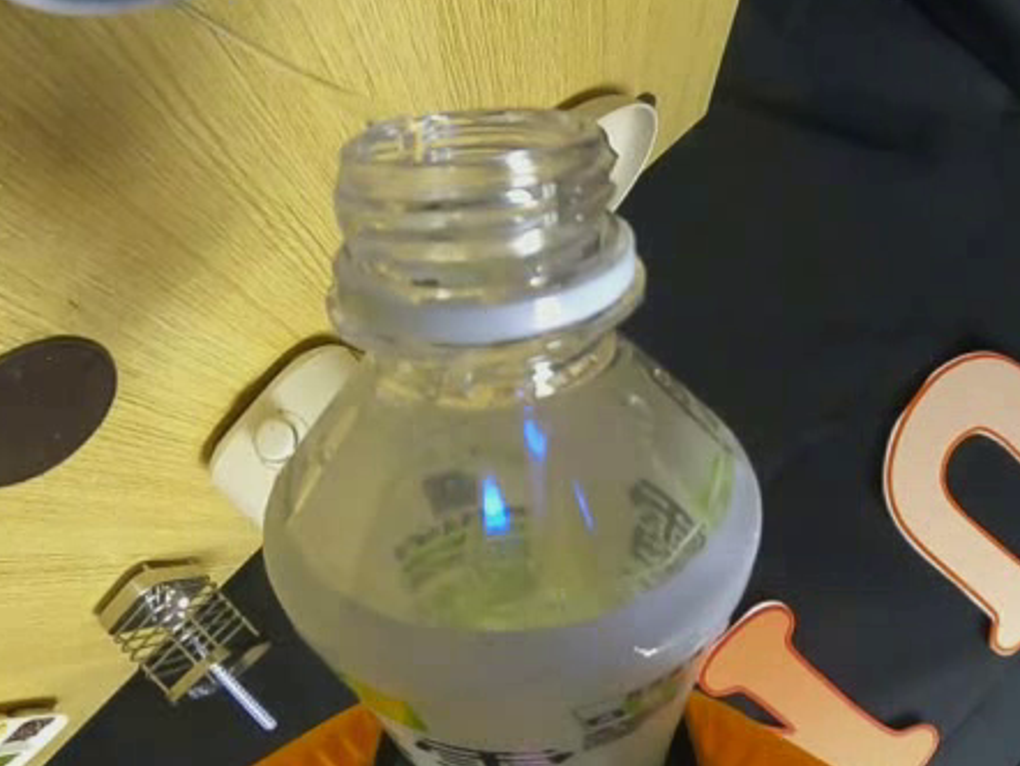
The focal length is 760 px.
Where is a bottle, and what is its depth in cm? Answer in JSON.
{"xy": [518, 492], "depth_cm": 7.5}
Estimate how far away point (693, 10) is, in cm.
54.1
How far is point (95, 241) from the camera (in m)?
0.25
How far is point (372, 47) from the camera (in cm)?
29.3
